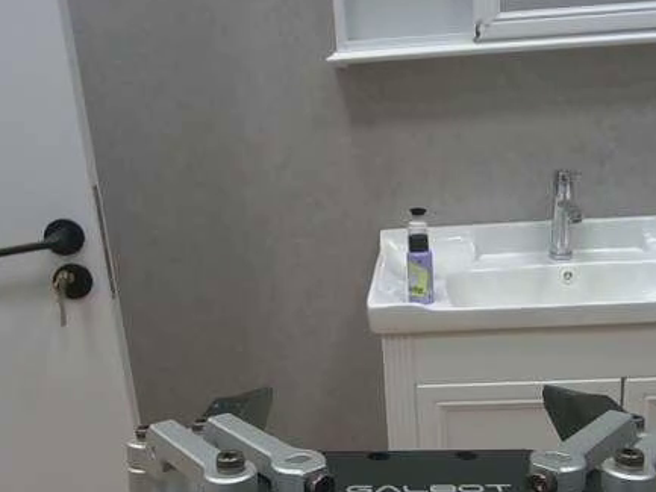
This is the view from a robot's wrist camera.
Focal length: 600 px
How far does the camera sit from the small purple bottle located at [420, 268] in m?
1.0 m

What is the depth value of the surface at [649, 94] in m?
1.2 m

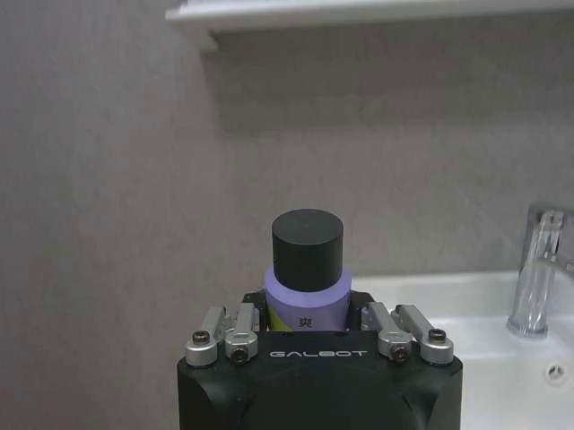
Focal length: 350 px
How far does the camera sit from the surface at [159, 233] in m?
0.6 m

What is the depth value of the surface at [418, 149] in m?
0.5 m

